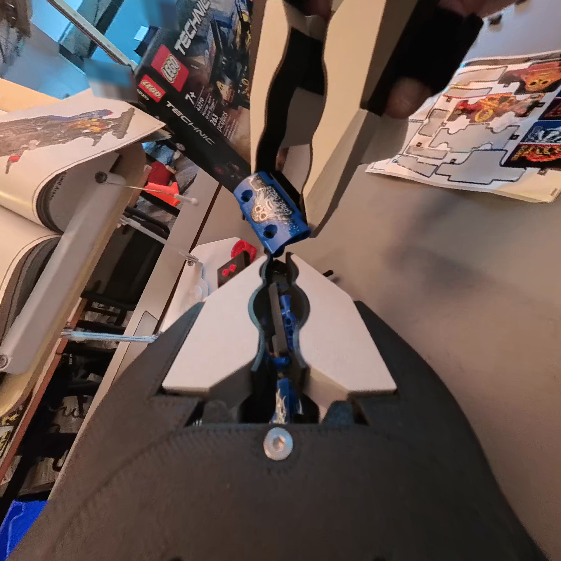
Of the sticker sheet near (x=485, y=121) and the panel near (x=271, y=209), the more remote from the camera is the sticker sheet.
In the comparison between the spot at pixel (x=451, y=359) and the spot at pixel (x=153, y=146), the closer to the camera is the spot at pixel (x=451, y=359).
The 3D distance between the sticker sheet near (x=485, y=121) and the panel near (x=271, y=209) comes to 18.9 cm.
The distance from the spot at pixel (x=362, y=326) to the spot at pixel (x=223, y=537) is 6.4 cm.
